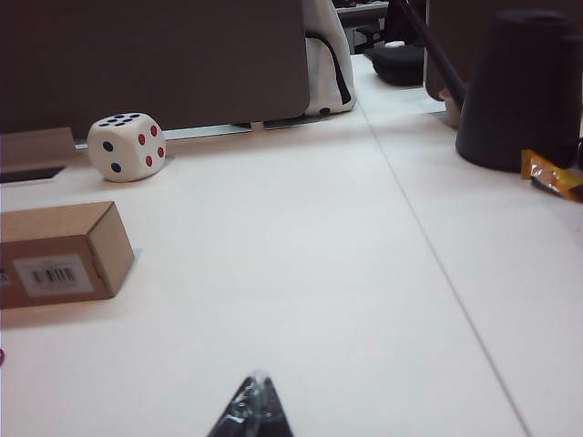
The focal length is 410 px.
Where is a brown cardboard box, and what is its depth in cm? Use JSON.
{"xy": [64, 254], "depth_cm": 35.3}
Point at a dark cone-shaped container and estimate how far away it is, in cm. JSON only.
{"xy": [523, 99], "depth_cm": 47.0}
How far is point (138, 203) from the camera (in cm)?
54.4
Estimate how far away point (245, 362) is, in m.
0.293
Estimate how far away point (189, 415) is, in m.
0.261
